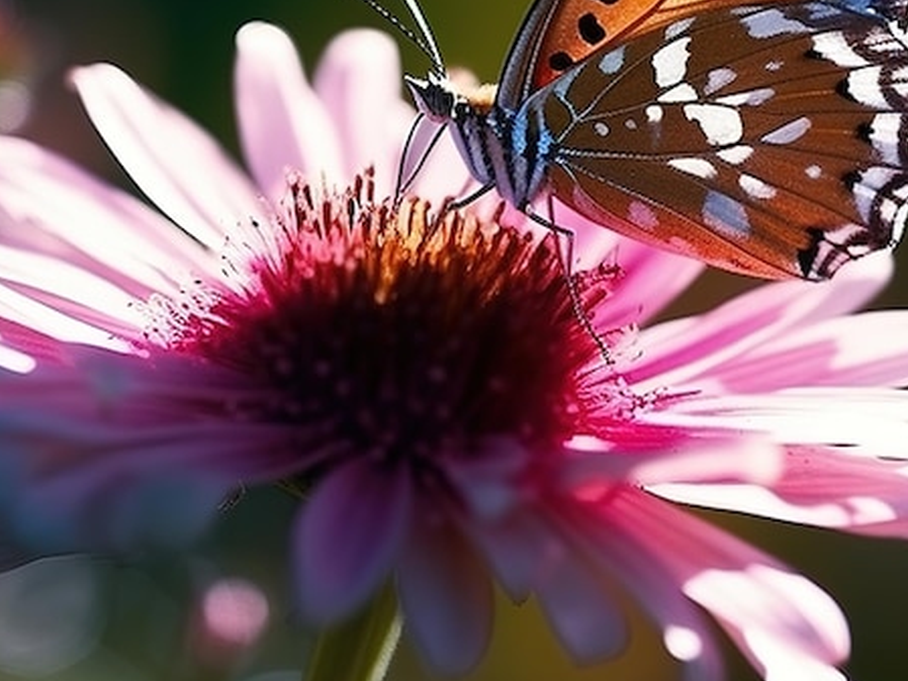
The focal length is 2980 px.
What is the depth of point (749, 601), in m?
0.16
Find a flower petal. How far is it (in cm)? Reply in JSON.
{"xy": [65, 211], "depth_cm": 19.3}
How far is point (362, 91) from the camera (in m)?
0.21
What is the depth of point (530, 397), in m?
0.18
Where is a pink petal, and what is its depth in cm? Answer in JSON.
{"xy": [864, 498], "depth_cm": 16.5}
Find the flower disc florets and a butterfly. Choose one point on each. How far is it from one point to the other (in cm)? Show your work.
Flower disc florets: pixel (397, 330), depth ≈ 18.3 cm
Butterfly: pixel (731, 27), depth ≈ 19.7 cm
Gap in the image plane ≈ 2.9 cm
Depth gap = 19.7 − 18.3 = 1.4 cm
Straight-line distance = √(gap in the image plane² + depth gap²) = √(2.9² + 1.4²) = 3.2 cm
